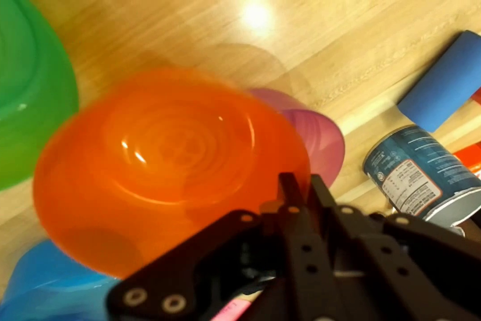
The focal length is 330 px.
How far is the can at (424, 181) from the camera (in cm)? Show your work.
Real size ≈ 11.0 cm
Opposite edges: (378, 142), (467, 218)
Apparent size = √((467 - 378)² + (218 - 142)²) = 117 px
Depth = focal length · real size / apparent size = 330 · 11.0 / 117 = 31.0 cm
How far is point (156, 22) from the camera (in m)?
0.174
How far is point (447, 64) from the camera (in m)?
0.257
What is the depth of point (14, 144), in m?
0.188
